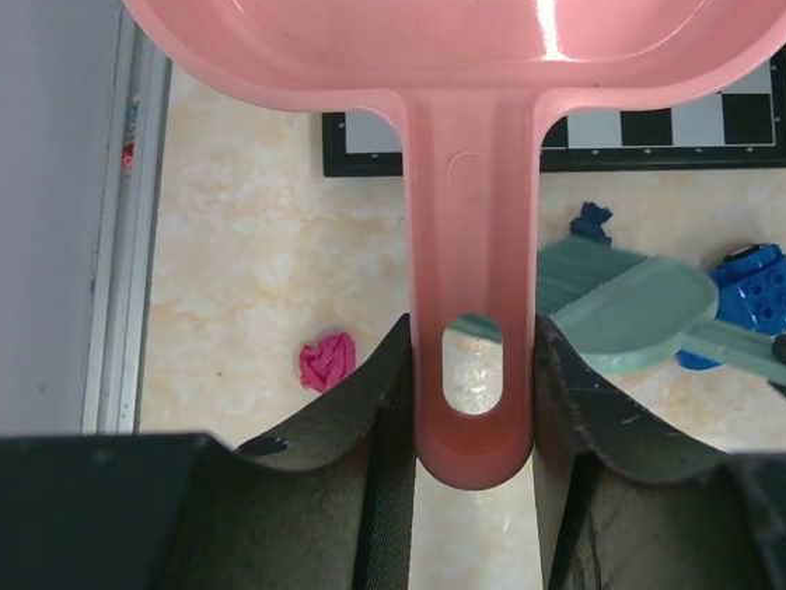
1. What depth would a depth sensor at the camera report for the pink dustpan (cm)?
14.0 cm
2. Could a parallel gripper set to 1 cm close around the handle @ (x=470, y=140)? (yes/no)
no
3. what depth is the handle @ (x=470, y=140) at
Use cm.
12.1 cm
4. The length of the handle @ (x=470, y=140) is what (cm)?
8.3 cm
